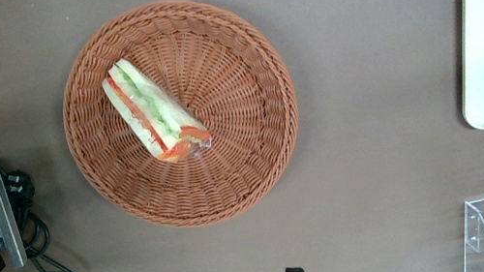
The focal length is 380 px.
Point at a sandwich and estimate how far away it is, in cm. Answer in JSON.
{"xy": [155, 110], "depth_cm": 42.1}
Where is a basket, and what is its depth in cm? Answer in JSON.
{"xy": [234, 162], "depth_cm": 53.6}
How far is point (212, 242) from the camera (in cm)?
59.7
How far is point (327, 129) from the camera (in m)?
0.537
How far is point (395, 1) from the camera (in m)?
0.481
